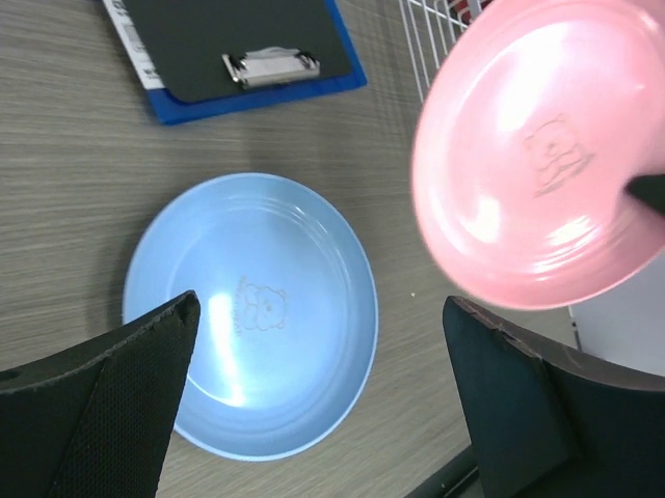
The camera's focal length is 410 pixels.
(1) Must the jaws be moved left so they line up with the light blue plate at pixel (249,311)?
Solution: Yes.
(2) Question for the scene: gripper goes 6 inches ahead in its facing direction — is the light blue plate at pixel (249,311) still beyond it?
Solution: No.
